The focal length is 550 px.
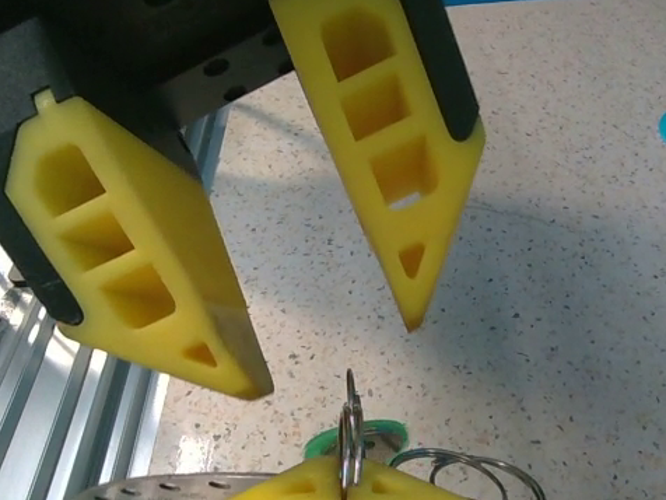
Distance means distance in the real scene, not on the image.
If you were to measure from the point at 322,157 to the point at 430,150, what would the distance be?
12.60 inches

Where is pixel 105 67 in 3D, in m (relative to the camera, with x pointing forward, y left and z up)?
(0.118, 0.048, 0.038)

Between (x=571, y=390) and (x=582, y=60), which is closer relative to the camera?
(x=571, y=390)

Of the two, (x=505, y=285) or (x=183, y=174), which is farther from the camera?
(x=505, y=285)

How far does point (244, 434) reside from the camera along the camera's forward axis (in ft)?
0.88

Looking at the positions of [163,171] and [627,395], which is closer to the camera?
[163,171]

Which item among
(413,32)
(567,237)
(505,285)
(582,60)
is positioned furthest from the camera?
(582,60)

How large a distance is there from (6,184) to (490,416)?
232 millimetres

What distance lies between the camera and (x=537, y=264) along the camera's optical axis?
0.32 metres

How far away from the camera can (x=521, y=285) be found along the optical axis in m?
0.31

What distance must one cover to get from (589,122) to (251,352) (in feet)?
1.25

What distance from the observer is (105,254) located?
10.3cm

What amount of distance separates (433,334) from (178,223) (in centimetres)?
21.1

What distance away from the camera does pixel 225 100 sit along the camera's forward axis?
0.15 m

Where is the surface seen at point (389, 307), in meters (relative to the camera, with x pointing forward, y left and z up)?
(0.312, -0.032, -0.033)

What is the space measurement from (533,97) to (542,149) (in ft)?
0.22

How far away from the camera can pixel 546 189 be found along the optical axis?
1.202ft

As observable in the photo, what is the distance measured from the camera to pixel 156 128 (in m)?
0.14

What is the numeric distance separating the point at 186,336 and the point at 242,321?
0.078ft

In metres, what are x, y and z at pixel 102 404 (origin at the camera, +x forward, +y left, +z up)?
(0.290, 0.124, -0.083)

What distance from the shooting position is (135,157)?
0.352 ft

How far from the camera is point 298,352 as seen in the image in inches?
11.73

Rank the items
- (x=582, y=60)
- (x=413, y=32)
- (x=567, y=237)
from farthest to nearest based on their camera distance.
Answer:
(x=582, y=60) → (x=567, y=237) → (x=413, y=32)
